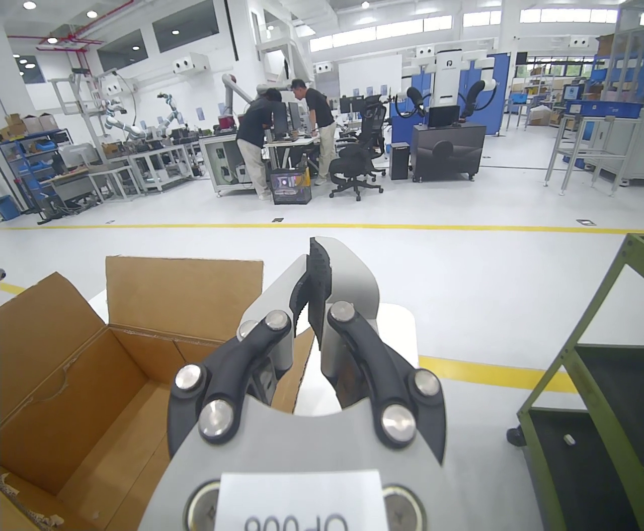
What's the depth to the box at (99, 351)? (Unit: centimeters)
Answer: ~39.3 cm.
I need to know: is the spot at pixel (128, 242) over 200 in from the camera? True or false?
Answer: False.
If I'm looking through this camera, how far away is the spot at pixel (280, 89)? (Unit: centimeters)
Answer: ~311.4 cm.
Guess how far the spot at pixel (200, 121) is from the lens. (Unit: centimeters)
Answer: ~596.8 cm.
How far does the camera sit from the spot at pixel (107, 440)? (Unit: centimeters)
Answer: ~38.5 cm.
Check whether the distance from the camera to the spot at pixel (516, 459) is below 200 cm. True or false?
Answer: True.
